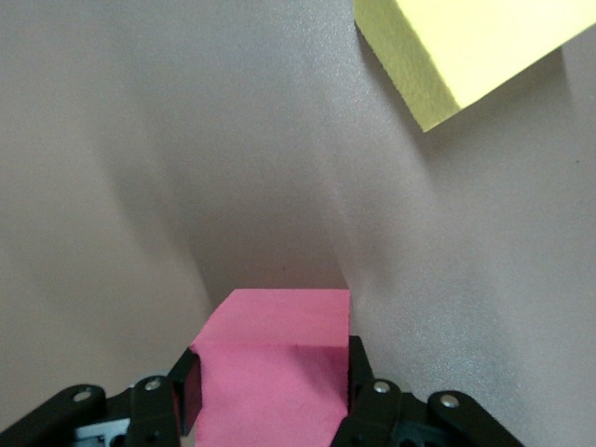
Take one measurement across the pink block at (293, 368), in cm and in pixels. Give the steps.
True size ≈ 5.2 cm
Opposite edges: (202, 368), (347, 368)
Apparent size = 347 - 202 = 145 px
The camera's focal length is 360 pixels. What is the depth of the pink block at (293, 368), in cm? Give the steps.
Depth = focal length · true size / apparent size = 360 · 5.2 / 145 = 12.9 cm
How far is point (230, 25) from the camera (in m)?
0.170
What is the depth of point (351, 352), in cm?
14.2
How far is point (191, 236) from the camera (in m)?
0.190
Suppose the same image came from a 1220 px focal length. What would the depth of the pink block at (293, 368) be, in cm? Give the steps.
Depth = focal length · true size / apparent size = 1220 · 5.2 / 145 = 43.8 cm
